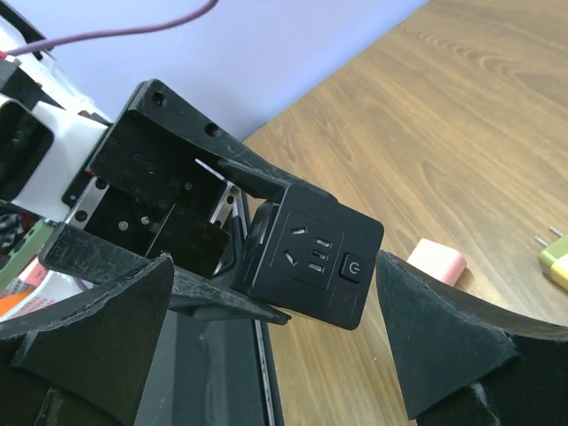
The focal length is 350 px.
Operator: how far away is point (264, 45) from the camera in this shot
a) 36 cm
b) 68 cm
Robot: b
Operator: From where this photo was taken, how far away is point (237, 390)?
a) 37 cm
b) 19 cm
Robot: a
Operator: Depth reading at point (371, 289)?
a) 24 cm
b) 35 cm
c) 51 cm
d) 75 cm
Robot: b
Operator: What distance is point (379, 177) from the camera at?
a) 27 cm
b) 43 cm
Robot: b
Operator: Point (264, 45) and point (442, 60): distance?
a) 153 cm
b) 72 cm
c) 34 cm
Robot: c
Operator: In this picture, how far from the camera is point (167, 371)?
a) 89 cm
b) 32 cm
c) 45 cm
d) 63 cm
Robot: c
